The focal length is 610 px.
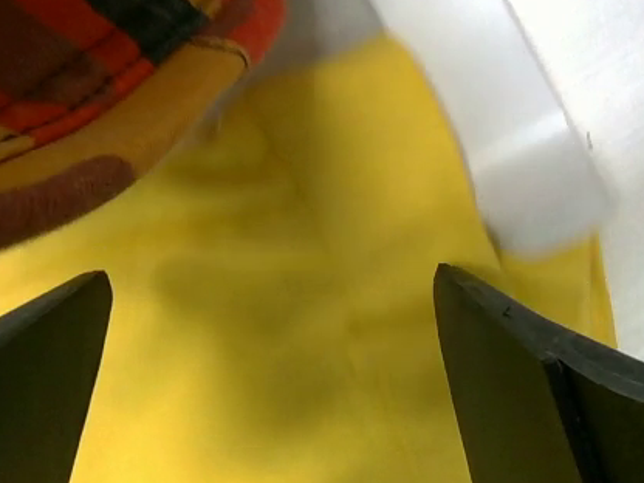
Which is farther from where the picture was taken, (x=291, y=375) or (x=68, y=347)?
(x=291, y=375)

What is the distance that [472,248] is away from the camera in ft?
0.56

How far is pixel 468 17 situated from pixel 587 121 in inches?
1.65

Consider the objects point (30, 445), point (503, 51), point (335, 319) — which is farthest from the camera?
point (335, 319)

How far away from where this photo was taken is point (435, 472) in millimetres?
189

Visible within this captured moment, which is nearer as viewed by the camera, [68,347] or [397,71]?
[68,347]

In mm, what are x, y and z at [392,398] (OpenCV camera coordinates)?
(21, 47, 187)

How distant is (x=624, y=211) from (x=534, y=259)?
1.03 inches

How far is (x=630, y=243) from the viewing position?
167 millimetres

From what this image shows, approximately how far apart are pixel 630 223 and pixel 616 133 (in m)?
0.02

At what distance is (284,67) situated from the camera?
0.560ft

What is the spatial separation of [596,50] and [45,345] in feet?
0.48

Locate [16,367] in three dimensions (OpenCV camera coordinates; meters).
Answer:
(-0.050, 0.021, 0.099)

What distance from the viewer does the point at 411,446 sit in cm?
19.0

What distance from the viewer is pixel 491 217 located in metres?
0.18

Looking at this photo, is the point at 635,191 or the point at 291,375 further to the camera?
the point at 291,375

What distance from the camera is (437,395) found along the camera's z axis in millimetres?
183

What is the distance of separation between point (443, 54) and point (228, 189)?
0.07 metres

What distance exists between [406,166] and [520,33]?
0.04m

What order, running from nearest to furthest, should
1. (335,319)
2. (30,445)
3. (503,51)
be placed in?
1. (30,445)
2. (503,51)
3. (335,319)

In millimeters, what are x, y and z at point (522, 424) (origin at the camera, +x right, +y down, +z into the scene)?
(31, 28, 98)

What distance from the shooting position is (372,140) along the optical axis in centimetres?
16.7

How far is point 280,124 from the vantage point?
0.17 meters
